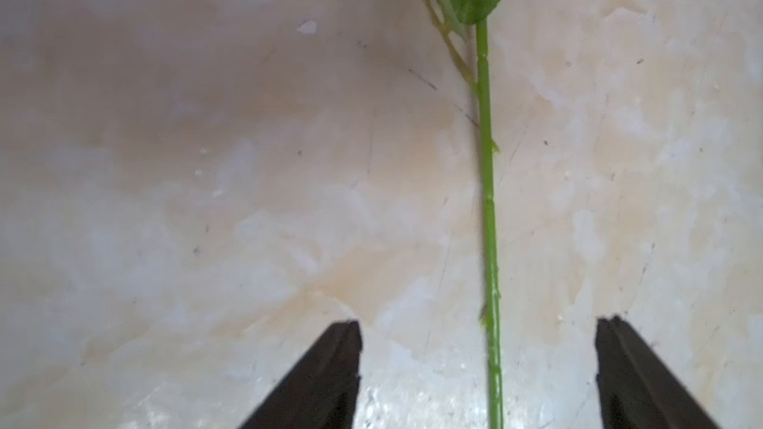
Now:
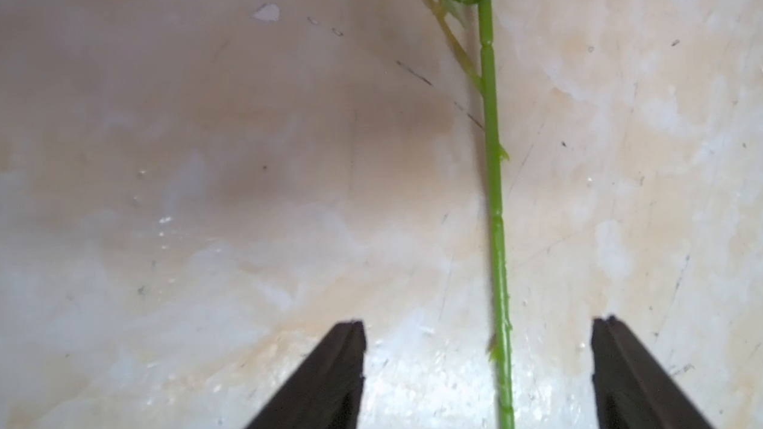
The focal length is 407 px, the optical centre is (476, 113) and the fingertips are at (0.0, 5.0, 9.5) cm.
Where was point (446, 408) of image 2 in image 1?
[443, 366]
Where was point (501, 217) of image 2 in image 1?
[493, 201]
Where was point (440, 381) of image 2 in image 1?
[439, 342]
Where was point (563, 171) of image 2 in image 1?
[545, 165]
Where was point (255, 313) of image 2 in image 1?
[286, 274]
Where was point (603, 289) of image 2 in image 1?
[579, 269]
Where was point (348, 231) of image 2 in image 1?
[364, 208]
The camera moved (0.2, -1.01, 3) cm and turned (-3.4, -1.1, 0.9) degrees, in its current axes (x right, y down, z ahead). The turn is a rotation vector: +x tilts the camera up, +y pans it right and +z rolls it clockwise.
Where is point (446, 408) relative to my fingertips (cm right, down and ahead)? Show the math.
Same point in image 1: (443, 366)
Lens distortion: small
Without the rotation = (443, 366) rotated by (3.4, 1.1, -0.9) degrees = (455, 334)
Shift in y = 334 - 408 = -74 px
Pixels from centre = 334 - 113 = 221 px
Depth = (focal length × move down - pixels from centre × move ahead) / shift = (407 × (-1.01) - 221 × 3) / (-74) = (-411.07 - 663) / (-74) = -1074.07 / (-74) = 14.5 cm
Right of the camera ≈ -1.1 cm
Down from the camera ≈ 9.9 cm
Offset = (right, down, depth) - fingertips = (-1.1, 9.9, 14.5) - (0.0, 5.0, 9.5) = (-1.1, 4.9, 5.0) cm
Between the fingers? no
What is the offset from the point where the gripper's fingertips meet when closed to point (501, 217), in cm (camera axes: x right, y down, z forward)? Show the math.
Same point in image 1: (493, 201)
Lens distortion: small
Without the rotation = (493, 201) rotated by (3.4, 1.1, -0.9) degrees = (502, 176)
Shift in y = 176 - 217 = -41 px
Pixels from centre = 176 - 113 = 63 px
Depth = (focal length × move down - pixels from centre × move ahead) / shift = (407 × (-1.01) - 63 × 3) / (-41) = (-411.07 - 189) / (-41) = -600.07 / (-41) = 14.6 cm
Right of the camera ≈ 0.9 cm
Down from the camera ≈ 3.5 cm
Offset = (right, down, depth) - fingertips = (0.9, 3.5, 14.6) - (0.0, 5.0, 9.5) = (0.9, -1.5, 5.1) cm
Between the fingers? no
